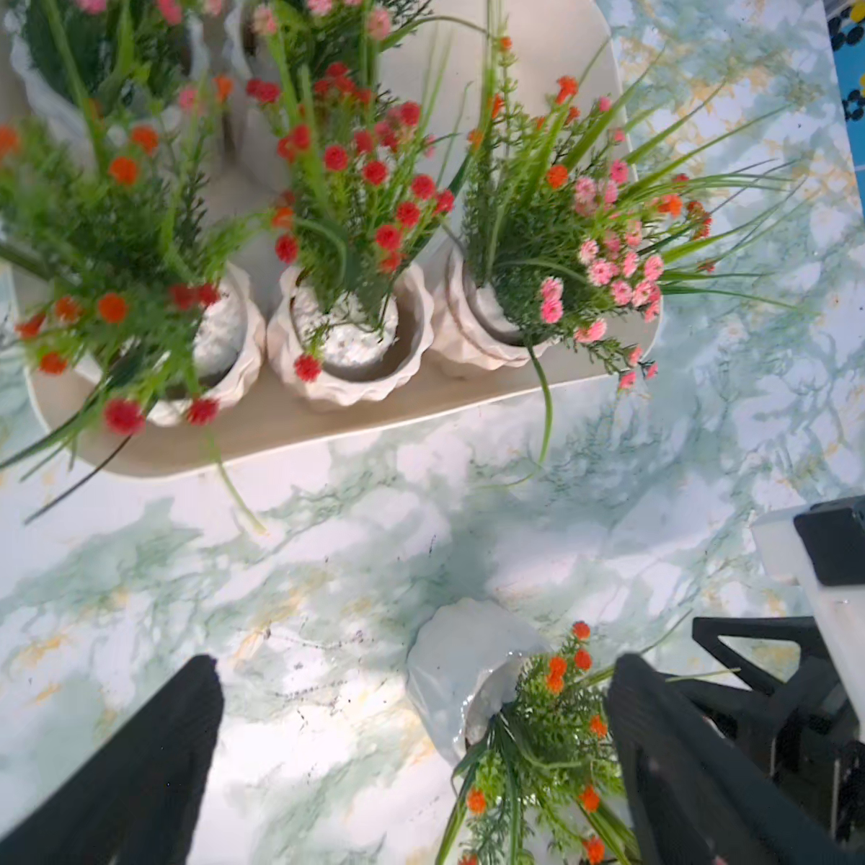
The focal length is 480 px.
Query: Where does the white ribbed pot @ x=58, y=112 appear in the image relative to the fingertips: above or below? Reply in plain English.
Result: The white ribbed pot @ x=58, y=112 appears above the fingertips in the image.
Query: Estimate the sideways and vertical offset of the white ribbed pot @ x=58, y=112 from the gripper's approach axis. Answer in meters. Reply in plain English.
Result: To line the gripper up with the white ribbed pot @ x=58, y=112 in its own frame, it should move 0.156 m left and 0.101 m up.
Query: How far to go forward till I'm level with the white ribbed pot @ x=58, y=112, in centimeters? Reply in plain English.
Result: Counting only the direction the gripper points, the white ribbed pot @ x=58, y=112 is ahead of the jaw tips by 18.7 cm.
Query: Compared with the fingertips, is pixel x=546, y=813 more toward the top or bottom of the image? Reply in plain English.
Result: Pixel x=546, y=813 is nearer the bottom of the image than the fingertips.
